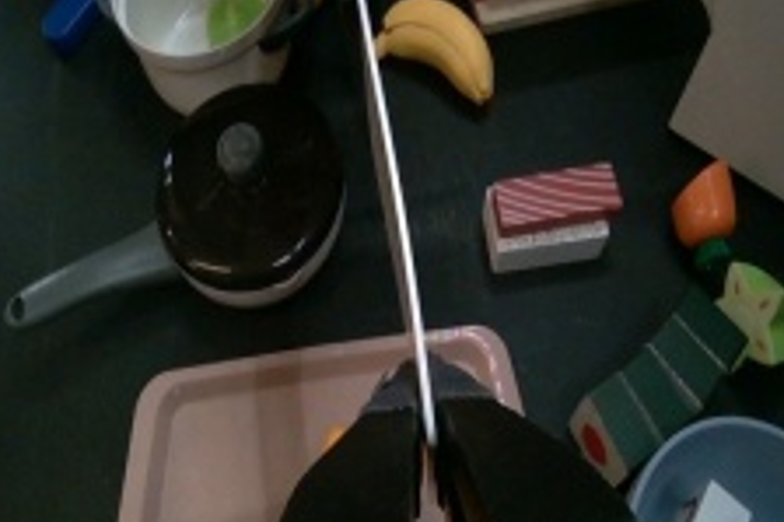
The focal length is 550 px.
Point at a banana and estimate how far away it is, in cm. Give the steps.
Position in the image: (432, 29)
Edge pixels: (385, 17), (490, 65)
Span in the image = √((490 − 385)² + (65 − 17)²) = 115 px
True span ≈ 7.8 cm
Depth = focal length × true span / span in the image = 550 × 7.8 / 115 = 37.3 cm
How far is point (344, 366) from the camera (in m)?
0.310
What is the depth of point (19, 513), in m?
0.285
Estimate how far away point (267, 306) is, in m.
0.329
